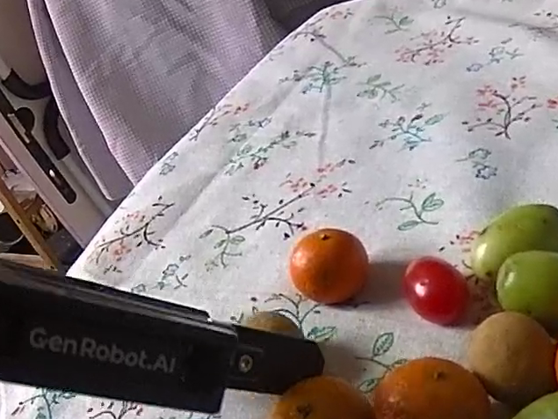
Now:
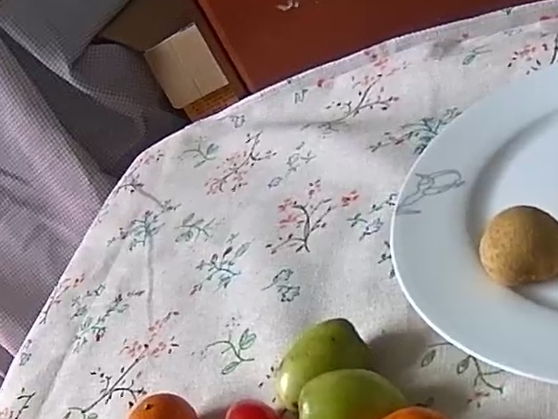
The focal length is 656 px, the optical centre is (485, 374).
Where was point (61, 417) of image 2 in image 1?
[201, 232]
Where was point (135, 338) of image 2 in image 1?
[300, 175]
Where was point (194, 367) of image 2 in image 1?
[366, 216]
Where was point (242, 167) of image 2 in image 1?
[439, 45]
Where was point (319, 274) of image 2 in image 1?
[519, 162]
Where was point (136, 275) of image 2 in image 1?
[309, 117]
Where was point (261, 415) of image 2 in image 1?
[448, 275]
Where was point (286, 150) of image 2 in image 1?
[489, 41]
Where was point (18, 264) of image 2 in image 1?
[158, 86]
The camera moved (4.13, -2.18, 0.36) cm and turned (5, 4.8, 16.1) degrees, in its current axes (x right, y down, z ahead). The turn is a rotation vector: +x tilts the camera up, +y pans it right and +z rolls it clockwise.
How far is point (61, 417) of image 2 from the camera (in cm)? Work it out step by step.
Match in image 1: (201, 232)
Lens distortion: too large to triangulate
Depth ≈ 28.5 cm
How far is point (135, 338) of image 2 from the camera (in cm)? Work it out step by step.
Match in image 1: (300, 175)
Lens distortion: too large to triangulate
Depth ≈ 30.3 cm
